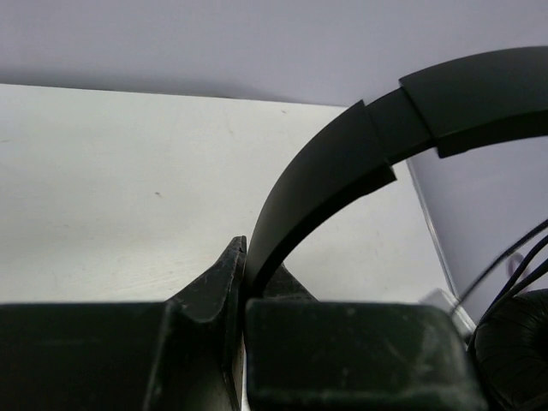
estimated depth of pixel <111, 44>	0.430 m.
camera range to pixel <450, 22>	0.528 m.
nearer of pixel <419, 80> and pixel <454, 266>	Pixel <419, 80>.
